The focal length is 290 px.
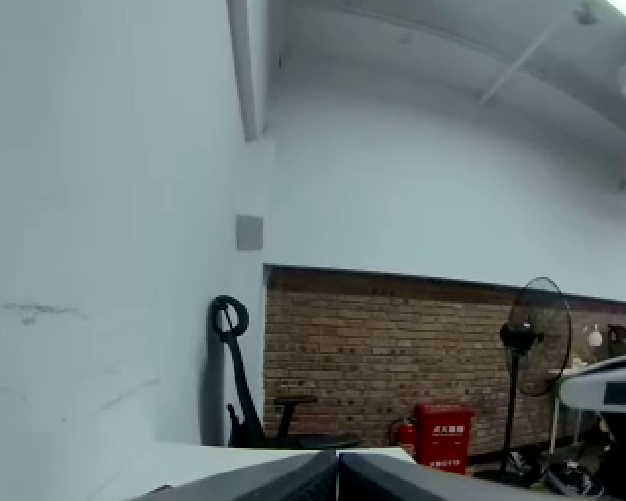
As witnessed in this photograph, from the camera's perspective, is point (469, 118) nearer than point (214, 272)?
No

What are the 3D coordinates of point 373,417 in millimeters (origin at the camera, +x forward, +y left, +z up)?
(1849, -424, -1177)

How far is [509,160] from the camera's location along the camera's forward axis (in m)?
2.317

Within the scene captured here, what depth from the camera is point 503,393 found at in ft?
6.475

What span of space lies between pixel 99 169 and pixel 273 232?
1497 mm

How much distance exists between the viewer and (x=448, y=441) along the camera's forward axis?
1614 millimetres

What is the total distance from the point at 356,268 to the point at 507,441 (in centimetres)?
162.8

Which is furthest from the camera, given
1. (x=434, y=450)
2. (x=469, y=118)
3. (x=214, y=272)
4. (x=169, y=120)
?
(x=469, y=118)

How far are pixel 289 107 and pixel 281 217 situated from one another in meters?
0.884

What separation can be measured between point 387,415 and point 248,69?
2255 millimetres

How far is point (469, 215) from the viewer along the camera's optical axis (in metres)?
2.125

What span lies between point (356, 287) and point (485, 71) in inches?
86.08

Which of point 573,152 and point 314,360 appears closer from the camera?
point 314,360

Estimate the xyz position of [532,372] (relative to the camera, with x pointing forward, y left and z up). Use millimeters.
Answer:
(1715, -1621, -846)

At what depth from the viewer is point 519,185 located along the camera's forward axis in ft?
7.425

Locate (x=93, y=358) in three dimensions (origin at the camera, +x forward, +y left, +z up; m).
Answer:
(0.407, 0.363, -0.161)

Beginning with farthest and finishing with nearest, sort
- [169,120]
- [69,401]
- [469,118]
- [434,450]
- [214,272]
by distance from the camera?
[469,118]
[434,450]
[214,272]
[169,120]
[69,401]

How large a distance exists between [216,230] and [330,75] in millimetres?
1767

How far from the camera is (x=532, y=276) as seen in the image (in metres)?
2.079

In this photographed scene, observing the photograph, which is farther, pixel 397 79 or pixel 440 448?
pixel 397 79

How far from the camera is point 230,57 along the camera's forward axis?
1.189 metres

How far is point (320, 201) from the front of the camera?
2012 mm

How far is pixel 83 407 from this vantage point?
35.9 centimetres
